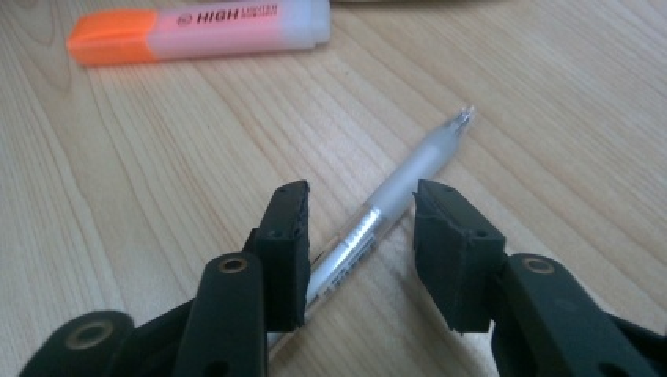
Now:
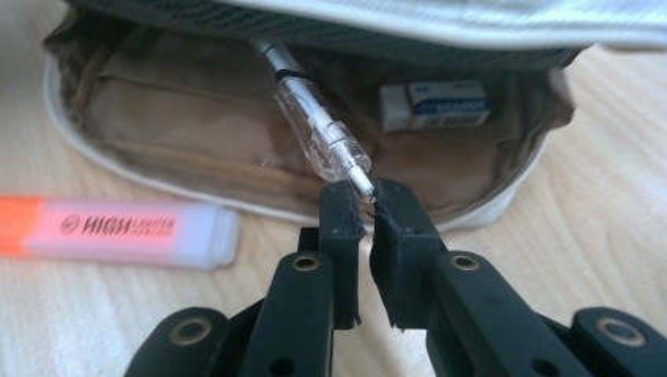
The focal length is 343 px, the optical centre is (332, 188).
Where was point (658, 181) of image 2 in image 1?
out of view
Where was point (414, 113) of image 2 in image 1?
out of view
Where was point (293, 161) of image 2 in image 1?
out of view
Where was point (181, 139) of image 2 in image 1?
out of view
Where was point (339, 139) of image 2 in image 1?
out of view
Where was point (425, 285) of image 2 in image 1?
on the gripper
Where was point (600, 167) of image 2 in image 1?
out of view
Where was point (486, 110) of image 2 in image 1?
out of view
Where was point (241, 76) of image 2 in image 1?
out of view
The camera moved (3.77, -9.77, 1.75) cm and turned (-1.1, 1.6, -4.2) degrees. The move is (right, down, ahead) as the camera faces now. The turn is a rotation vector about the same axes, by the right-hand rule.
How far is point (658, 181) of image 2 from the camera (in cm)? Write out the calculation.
Match in image 1: out of view, so can't triangulate
Estimated depth ≈ 14.2 cm
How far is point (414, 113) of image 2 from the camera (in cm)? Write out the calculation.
Match in image 1: out of view, so can't triangulate
Estimated depth ≈ 13.7 cm
